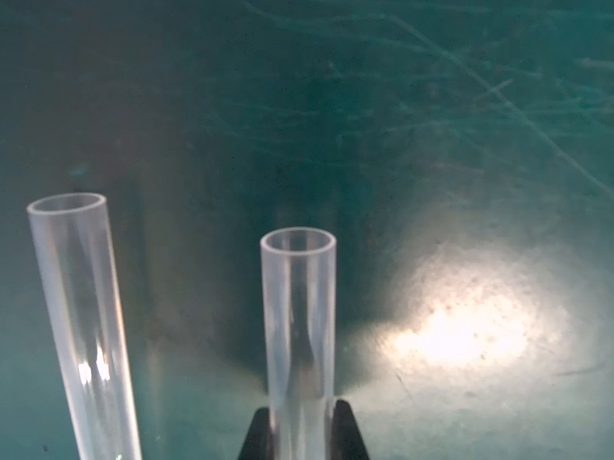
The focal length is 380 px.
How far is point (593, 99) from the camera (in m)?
0.077
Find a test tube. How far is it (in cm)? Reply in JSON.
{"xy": [68, 218], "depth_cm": 9.0}
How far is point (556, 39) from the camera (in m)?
0.074
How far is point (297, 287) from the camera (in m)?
0.093
